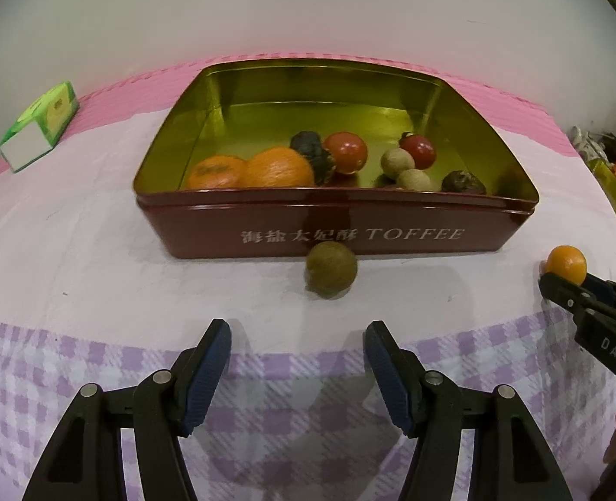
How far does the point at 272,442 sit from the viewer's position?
3.72 inches

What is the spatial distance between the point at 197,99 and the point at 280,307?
0.179 metres

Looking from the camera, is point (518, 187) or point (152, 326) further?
point (518, 187)

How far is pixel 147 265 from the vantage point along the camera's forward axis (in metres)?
0.136

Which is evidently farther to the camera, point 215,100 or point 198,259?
point 215,100

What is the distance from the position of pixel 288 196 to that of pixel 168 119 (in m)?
0.101

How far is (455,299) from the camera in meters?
0.136

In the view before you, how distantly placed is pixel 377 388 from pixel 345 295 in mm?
50

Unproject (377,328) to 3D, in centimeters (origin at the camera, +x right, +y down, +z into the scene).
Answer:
(2.8, 3.1, 10.1)

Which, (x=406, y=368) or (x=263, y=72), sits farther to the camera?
(x=263, y=72)

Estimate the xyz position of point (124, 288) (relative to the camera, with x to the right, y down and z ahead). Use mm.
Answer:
(-106, 22, 127)

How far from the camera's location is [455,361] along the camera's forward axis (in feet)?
0.382

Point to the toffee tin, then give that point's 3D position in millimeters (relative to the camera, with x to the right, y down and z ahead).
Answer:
[339, 230], at (15, -10, 126)

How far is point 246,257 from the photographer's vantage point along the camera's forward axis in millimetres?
142

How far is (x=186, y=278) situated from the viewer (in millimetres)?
134

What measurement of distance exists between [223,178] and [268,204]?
3.9cm

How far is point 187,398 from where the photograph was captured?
6.3 cm

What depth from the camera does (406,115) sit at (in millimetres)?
239
